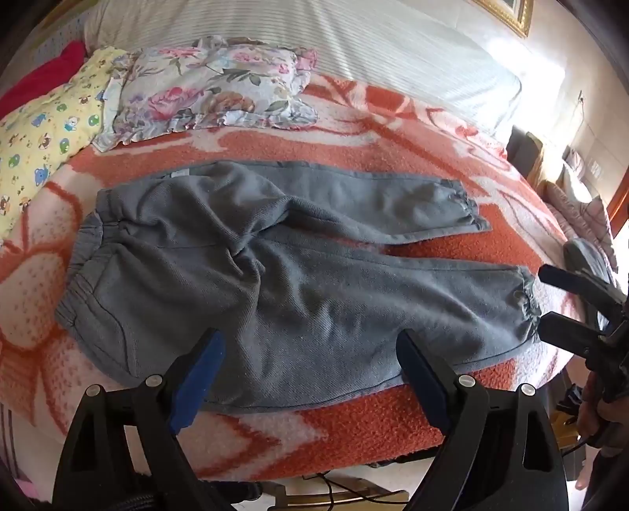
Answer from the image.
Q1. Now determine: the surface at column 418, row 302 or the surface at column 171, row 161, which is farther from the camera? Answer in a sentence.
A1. The surface at column 171, row 161 is farther.

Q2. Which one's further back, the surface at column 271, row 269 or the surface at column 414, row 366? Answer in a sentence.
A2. The surface at column 271, row 269 sits farther back.

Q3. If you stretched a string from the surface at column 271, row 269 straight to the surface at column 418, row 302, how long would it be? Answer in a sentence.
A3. It's about 14.2 cm.

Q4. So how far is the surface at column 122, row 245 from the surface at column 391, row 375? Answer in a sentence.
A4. I'd say 29.0 cm.

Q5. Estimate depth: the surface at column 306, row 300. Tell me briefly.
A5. About 20.4 cm from the camera.

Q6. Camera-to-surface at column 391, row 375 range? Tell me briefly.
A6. Depth: 19.2 cm.

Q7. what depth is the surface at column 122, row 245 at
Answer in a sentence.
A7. That's 19.3 cm.

